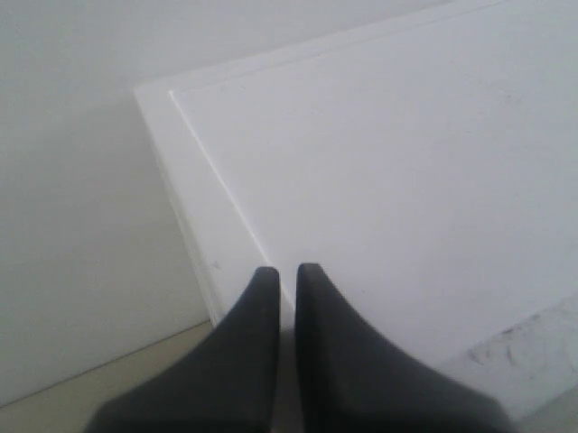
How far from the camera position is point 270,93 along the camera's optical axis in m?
0.260

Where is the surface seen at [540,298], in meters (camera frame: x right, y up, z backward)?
(0.078, -0.031, -0.138)

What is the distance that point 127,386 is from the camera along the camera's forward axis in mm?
320

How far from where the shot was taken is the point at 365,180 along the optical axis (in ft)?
0.626

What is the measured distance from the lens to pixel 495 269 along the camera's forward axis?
5.87 inches

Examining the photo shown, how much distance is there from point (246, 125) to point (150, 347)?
20.8 cm

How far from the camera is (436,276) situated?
148mm

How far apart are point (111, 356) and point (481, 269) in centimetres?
29.3

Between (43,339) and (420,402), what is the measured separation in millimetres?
324

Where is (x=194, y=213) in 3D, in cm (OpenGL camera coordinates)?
(-3.6, -0.7, -17.3)

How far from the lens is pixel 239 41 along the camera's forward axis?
0.286m

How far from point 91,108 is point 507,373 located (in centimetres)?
24.5

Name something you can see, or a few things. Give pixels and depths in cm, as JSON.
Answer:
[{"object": "cabinet", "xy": [406, 180], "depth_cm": 18.9}]

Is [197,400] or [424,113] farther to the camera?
[424,113]

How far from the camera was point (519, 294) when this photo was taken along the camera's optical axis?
0.461ft

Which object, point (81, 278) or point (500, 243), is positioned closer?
point (500, 243)

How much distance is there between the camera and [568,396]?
0.356ft

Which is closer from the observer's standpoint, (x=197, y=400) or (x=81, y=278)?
(x=197, y=400)
